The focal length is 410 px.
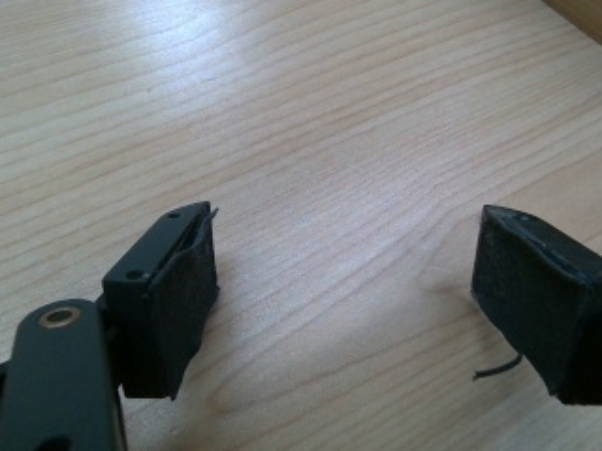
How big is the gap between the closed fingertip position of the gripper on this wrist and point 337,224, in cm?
0.9

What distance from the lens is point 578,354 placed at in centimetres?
6.4

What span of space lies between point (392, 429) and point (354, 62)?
12.1 centimetres

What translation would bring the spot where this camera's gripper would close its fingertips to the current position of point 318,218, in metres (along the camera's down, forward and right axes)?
(-0.009, 0.006, -0.006)

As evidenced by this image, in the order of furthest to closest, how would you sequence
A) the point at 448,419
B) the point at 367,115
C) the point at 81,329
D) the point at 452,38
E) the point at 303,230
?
the point at 452,38 > the point at 367,115 > the point at 303,230 > the point at 448,419 > the point at 81,329

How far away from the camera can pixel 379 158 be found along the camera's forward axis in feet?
0.426

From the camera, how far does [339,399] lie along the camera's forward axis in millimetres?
96

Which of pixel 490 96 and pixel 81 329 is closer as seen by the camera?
pixel 81 329

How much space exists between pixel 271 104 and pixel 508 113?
0.270ft

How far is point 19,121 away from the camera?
13.2cm

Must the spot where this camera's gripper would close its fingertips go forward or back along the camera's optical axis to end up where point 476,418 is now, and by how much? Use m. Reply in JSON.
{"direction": "back", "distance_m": 0.018}

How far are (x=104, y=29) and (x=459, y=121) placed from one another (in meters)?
0.135

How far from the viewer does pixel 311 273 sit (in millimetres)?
111

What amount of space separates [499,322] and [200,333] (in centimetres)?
6.3

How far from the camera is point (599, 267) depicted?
64 millimetres

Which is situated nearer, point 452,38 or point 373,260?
point 373,260

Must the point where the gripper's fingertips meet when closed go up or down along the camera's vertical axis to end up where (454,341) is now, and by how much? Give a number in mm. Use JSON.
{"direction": "down", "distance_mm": 22}

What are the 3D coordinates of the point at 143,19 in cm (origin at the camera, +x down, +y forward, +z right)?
(-7.9, 15.7, -6.0)

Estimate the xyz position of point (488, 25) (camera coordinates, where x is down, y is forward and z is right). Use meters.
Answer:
(-0.081, 0.163, 0.076)

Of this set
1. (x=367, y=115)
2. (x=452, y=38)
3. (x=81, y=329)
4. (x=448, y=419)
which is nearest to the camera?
(x=81, y=329)

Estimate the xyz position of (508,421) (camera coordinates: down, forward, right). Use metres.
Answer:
(0.046, 0.095, 0.049)

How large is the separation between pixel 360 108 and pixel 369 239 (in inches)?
1.97

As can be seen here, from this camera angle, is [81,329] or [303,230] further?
[303,230]

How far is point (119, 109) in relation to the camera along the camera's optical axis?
13.6cm

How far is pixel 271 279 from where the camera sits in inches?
4.33

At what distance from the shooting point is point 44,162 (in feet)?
0.410
